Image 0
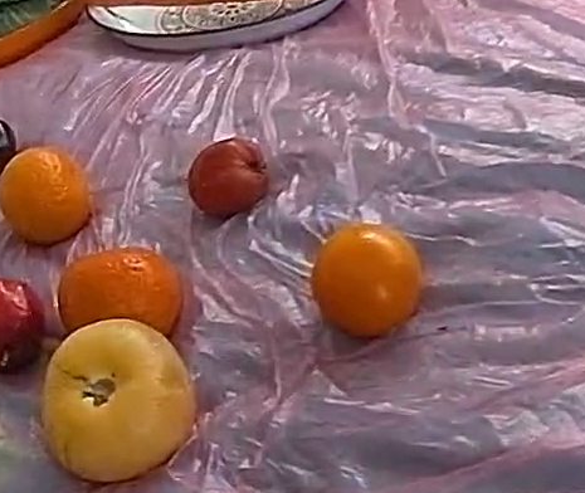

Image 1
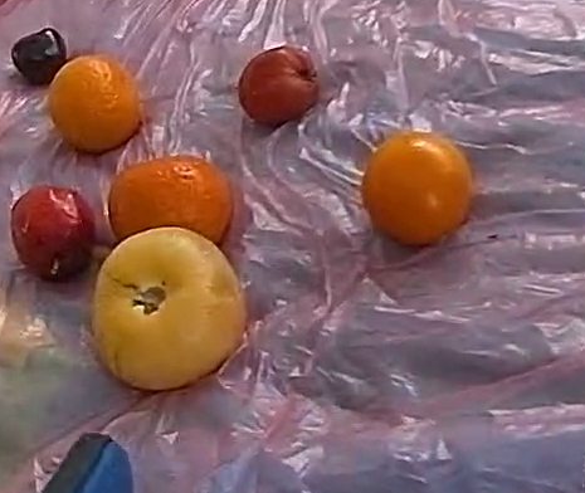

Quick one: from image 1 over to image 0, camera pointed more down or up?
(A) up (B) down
(A)

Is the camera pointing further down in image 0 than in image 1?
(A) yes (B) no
(B)

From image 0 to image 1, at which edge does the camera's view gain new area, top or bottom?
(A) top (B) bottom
(B)

